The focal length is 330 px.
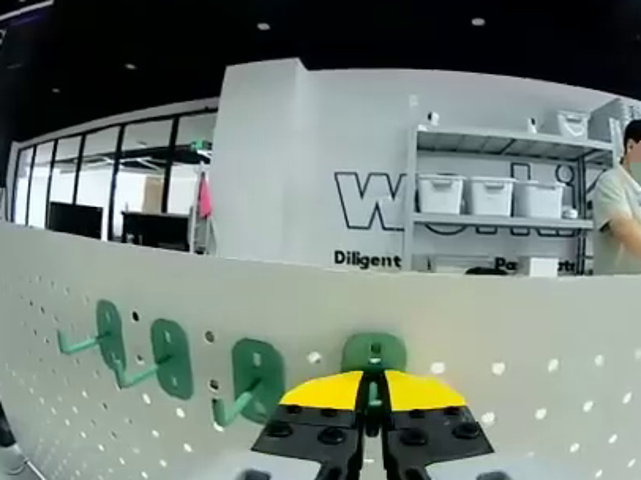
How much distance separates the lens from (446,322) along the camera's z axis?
121 mm

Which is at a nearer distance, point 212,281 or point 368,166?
point 212,281

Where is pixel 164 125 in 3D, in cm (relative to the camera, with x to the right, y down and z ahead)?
(-200.0, -137.6, 371.1)

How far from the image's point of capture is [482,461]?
0.056m

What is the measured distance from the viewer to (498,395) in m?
0.115

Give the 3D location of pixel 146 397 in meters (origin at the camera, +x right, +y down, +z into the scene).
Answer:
(-0.105, 0.092, 0.162)

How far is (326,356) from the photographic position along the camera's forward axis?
0.436 ft

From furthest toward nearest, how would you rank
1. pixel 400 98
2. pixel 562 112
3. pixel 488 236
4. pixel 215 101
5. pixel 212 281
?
pixel 215 101 → pixel 400 98 → pixel 488 236 → pixel 562 112 → pixel 212 281

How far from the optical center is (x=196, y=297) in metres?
0.148

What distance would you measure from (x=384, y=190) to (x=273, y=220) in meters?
0.900

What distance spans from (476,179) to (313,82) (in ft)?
5.484

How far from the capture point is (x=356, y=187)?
8.620 feet

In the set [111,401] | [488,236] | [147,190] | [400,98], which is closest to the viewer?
[111,401]

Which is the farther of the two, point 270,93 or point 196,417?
point 270,93

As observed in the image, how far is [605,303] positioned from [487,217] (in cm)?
198.8

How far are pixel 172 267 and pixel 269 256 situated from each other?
2488 mm

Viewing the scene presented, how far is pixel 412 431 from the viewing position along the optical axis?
2.91 inches

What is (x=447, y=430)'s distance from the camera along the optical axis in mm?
72

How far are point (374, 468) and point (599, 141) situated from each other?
255.9cm

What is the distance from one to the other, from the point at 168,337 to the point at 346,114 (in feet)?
8.948

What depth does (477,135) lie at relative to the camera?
1.888 meters

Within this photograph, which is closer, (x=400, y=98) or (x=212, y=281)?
(x=212, y=281)

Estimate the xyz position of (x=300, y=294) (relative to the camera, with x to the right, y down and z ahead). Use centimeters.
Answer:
(-0.8, 2.2, 13.5)
